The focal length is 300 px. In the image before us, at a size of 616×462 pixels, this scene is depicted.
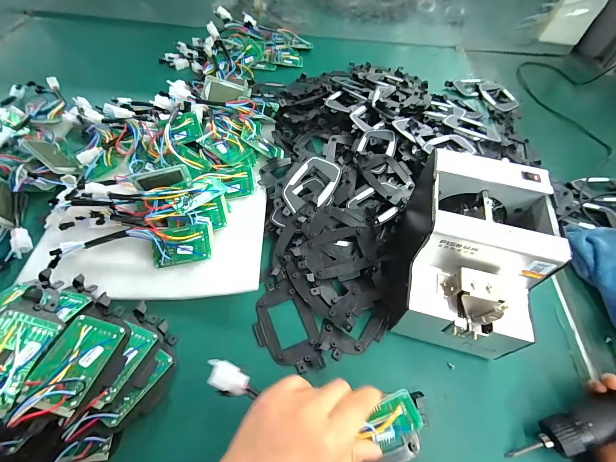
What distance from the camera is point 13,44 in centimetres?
79.1

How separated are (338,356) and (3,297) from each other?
36.3cm

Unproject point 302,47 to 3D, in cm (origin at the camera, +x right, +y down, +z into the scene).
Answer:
(-1.4, -47.6, 79.0)

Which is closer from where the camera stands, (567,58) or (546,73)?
(546,73)

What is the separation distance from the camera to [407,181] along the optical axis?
0.48m

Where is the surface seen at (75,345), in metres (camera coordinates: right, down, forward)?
(-0.223, 0.110, 0.293)

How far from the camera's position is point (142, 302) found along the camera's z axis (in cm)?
35.9

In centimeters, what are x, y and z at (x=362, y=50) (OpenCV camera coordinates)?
(15.1, -50.3, 84.9)

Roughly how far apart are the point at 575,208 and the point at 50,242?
0.76 meters

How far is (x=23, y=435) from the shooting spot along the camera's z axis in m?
0.27

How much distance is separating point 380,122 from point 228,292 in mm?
412

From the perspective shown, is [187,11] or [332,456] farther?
[187,11]

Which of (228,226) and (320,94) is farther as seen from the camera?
(320,94)

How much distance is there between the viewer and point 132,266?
0.40m

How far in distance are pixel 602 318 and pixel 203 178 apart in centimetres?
58.4

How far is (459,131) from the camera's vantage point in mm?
545

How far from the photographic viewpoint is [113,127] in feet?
1.71

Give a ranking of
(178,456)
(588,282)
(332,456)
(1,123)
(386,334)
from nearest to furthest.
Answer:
(332,456) < (178,456) < (386,334) < (588,282) < (1,123)

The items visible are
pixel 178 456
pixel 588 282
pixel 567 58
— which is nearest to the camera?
pixel 178 456

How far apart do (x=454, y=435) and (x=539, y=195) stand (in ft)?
0.88

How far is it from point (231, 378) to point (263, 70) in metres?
0.69

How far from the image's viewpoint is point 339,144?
1.842ft

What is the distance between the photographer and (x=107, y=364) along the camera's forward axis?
0.968 feet
